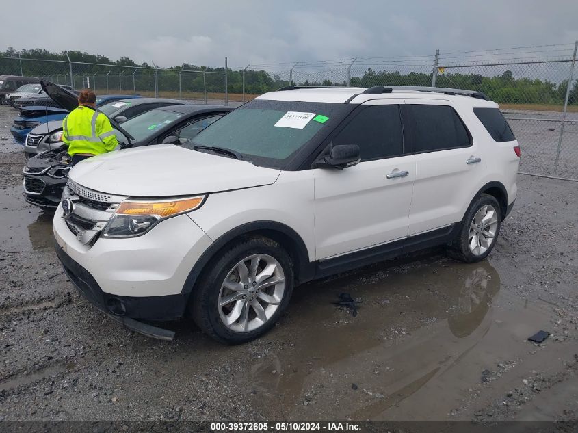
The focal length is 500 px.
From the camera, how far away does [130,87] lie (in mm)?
25453

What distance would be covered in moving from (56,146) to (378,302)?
601 cm

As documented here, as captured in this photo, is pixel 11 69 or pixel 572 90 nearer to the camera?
pixel 572 90

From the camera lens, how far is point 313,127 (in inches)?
160

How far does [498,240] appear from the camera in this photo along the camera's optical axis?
637 cm

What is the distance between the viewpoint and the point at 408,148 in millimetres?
4551

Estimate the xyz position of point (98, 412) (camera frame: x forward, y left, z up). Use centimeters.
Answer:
(292, 112, -115)

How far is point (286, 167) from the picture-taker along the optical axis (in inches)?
148

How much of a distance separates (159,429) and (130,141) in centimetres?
431

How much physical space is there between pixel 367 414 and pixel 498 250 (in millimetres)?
3787

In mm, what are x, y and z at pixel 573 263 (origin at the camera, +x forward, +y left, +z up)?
(5570, -3191, -529)

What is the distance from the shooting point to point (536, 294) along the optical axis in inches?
189

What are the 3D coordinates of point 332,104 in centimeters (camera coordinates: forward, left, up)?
(425, -37, 96)

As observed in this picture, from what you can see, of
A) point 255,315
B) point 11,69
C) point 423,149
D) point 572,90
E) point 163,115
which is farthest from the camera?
point 11,69

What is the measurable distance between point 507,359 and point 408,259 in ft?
6.94

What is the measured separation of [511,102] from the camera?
11781 millimetres

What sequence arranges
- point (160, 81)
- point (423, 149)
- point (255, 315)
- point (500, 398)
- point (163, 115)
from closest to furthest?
point (500, 398) < point (255, 315) < point (423, 149) < point (163, 115) < point (160, 81)

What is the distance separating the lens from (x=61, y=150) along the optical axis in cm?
680

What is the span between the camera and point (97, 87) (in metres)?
27.2

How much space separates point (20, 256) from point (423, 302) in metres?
4.18

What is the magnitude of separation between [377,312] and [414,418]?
55.4 inches

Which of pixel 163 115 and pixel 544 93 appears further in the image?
pixel 544 93

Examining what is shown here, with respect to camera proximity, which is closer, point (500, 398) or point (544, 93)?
point (500, 398)
